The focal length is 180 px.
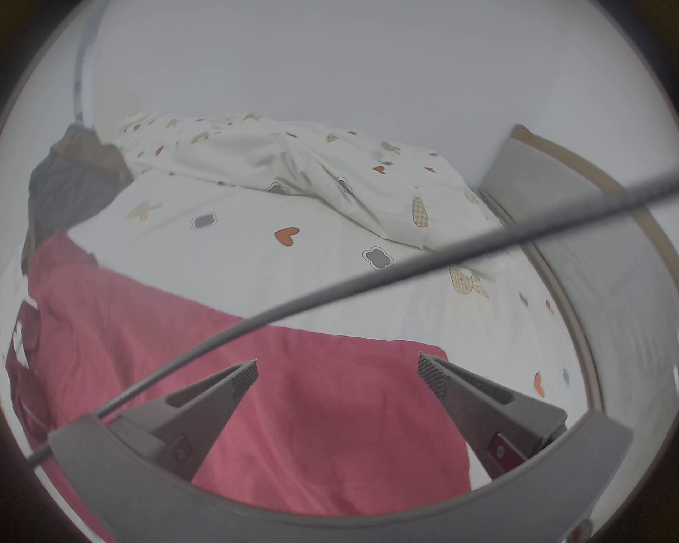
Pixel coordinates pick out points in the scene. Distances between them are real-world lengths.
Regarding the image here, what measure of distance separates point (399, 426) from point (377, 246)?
236mm

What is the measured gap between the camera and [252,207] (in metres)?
0.30

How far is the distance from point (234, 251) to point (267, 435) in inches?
8.33

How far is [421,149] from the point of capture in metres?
0.63

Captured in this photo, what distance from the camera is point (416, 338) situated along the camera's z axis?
0.19 meters

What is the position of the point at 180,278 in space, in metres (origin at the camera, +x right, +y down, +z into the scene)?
(-0.195, 0.008, 0.181)

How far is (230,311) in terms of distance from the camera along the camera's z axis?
17.3cm

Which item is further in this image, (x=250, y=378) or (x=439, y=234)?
(x=439, y=234)

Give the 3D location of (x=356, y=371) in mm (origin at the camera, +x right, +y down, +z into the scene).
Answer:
(15, 88, 150)

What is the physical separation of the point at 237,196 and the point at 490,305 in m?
0.50

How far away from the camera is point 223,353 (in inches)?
5.08

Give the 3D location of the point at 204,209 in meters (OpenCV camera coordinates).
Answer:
(-0.240, -0.111, 0.271)

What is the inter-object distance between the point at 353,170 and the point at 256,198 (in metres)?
0.19

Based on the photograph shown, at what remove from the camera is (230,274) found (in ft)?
0.66

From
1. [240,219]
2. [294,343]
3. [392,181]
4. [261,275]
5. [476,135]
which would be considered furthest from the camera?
[476,135]

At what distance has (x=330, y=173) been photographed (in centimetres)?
30.3

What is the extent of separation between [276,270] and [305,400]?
148 millimetres

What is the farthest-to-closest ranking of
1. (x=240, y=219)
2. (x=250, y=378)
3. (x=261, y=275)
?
(x=240, y=219), (x=261, y=275), (x=250, y=378)

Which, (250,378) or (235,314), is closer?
(250,378)

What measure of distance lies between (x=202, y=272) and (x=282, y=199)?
0.661 ft

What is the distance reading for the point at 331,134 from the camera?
496 mm

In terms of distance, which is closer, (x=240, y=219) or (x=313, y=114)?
(x=240, y=219)

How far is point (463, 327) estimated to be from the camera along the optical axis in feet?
0.70
